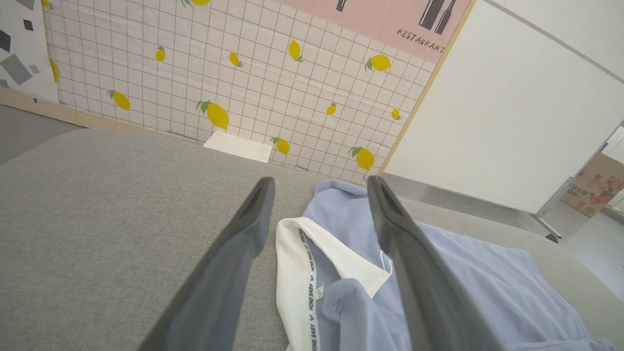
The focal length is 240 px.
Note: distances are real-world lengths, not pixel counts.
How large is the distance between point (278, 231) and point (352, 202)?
150mm

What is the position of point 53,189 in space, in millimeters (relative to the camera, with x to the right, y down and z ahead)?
(-298, 25, 260)

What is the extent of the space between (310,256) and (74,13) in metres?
1.03

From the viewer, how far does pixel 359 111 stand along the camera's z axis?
2.911 feet

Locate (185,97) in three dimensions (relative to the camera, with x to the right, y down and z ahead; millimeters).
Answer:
(-454, -254, 849)

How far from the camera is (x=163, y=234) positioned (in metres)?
0.25

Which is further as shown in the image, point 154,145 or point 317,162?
point 317,162

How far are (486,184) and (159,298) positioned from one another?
1.54 m

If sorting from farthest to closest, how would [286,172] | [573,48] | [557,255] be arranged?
[573,48] > [557,255] > [286,172]

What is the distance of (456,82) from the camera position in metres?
1.00

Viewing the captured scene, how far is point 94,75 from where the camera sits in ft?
2.63

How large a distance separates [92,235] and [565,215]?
298.7 cm

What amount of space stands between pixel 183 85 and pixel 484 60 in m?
1.17

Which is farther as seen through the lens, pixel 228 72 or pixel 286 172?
pixel 228 72

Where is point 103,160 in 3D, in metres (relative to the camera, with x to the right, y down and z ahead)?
(-0.292, -0.010, 0.324)

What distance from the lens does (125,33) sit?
73.2 centimetres

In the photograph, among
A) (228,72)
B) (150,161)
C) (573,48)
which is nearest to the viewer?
(150,161)

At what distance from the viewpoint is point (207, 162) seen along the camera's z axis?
0.39 m

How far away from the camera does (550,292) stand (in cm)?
36.9

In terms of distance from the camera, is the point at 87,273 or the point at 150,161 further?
the point at 150,161

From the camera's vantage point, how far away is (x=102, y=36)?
2.409 feet

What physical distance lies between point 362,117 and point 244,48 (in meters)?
0.47

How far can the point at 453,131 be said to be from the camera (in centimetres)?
112.3
